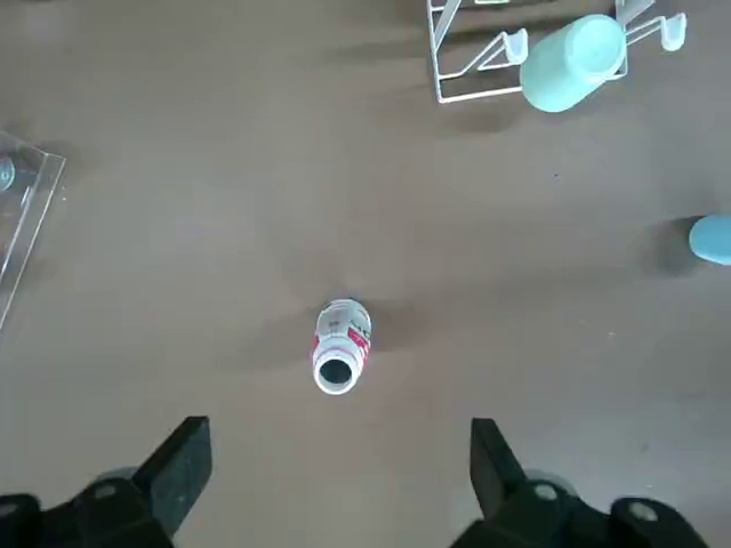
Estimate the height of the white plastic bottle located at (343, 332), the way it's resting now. It stands 0.187 m high.
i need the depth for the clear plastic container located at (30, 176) Approximately 0.541 m.
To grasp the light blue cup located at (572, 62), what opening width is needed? Somewhere near 0.065 m.
